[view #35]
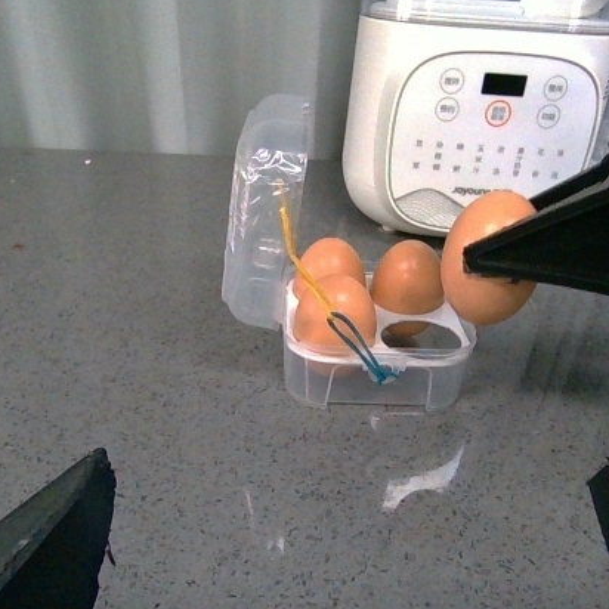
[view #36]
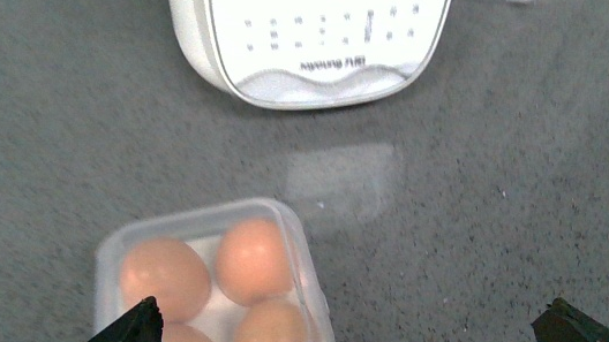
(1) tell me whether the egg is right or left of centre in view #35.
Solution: right
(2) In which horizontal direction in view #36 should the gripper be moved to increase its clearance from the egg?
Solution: right
